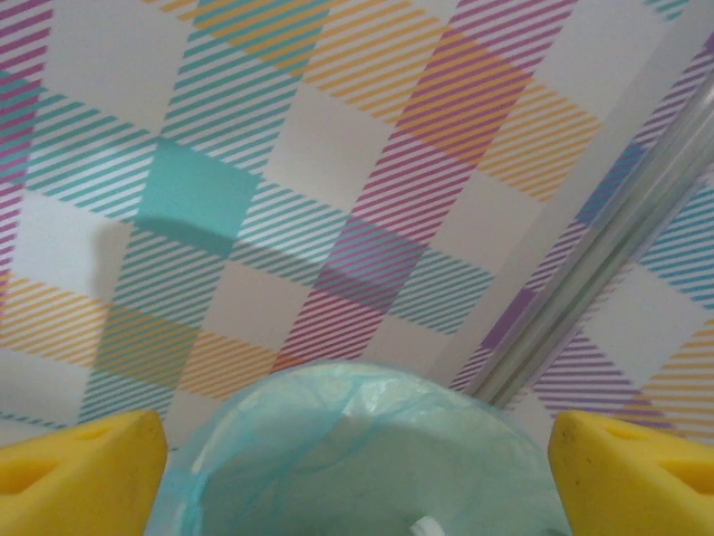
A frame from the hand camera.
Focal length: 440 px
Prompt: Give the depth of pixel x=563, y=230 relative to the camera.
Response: From the lens, pixel x=563, y=230 is about 0.453 m away.

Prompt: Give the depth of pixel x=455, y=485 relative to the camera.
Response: From the viewpoint of this photo, pixel x=455, y=485 is 0.318 m away.

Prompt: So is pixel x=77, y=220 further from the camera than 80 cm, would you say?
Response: No

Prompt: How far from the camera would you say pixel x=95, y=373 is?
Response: The distance from the camera to pixel x=95, y=373 is 0.460 m.

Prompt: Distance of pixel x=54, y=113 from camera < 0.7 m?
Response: Yes

